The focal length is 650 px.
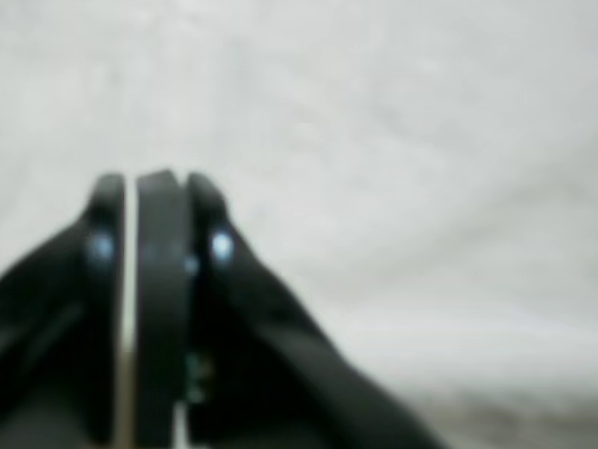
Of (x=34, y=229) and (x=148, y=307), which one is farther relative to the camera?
(x=34, y=229)

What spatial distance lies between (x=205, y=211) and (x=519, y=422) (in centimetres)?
9.9

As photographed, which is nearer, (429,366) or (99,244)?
(99,244)

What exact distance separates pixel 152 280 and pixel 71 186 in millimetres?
90

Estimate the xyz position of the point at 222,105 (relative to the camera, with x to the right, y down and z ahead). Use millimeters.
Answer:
(-21, -31, 174)

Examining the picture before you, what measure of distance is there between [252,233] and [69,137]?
56mm

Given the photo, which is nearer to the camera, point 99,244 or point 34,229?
point 99,244

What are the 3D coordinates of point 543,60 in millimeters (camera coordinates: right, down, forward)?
(58, -41, 182)

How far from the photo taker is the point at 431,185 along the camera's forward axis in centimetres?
17.2

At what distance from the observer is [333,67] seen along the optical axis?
0.18 meters

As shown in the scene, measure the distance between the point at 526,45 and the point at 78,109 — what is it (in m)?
0.12

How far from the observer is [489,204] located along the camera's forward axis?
17.2cm

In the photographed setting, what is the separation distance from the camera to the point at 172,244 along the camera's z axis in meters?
0.09

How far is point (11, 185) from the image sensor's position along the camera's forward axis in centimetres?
16.5

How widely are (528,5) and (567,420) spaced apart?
0.10 metres

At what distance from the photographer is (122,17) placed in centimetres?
17.8

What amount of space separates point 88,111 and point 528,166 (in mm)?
112

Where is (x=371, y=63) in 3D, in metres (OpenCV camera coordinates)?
(0.017, -0.041, 0.179)

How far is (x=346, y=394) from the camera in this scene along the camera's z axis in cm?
7.4

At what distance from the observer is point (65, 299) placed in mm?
82

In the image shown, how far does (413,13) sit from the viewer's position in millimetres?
183
